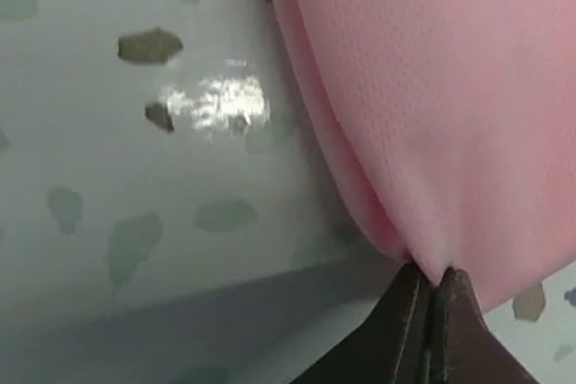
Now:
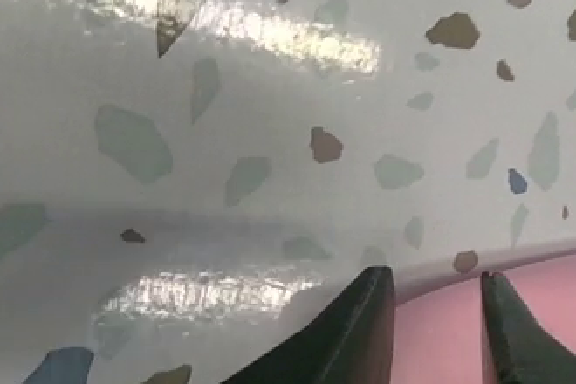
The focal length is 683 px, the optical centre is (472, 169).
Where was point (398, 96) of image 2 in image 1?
out of view
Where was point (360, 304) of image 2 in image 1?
on the gripper
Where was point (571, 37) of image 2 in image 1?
out of view
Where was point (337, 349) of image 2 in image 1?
on the gripper
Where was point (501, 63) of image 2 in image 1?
out of view
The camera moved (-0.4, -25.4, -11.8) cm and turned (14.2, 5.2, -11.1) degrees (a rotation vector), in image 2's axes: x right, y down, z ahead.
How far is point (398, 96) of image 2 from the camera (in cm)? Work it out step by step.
Match in image 1: out of view, so can't triangulate
Depth by eye: about 19.4 cm
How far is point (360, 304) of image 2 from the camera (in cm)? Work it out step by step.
Match in image 1: it moves with the camera, so can't triangulate
Depth by eye: about 11.7 cm
